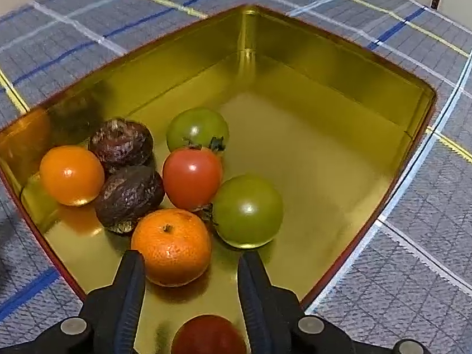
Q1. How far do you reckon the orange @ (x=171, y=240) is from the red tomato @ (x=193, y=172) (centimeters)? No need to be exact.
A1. ~4 centimeters

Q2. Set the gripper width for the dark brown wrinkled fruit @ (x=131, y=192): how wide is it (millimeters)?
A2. ~39 millimeters

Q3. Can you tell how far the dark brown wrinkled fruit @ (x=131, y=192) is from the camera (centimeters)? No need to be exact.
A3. ~17 centimeters

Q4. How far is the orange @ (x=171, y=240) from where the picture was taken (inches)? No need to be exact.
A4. ~6 inches

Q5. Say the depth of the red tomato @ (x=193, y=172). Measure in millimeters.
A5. ~166 millimeters

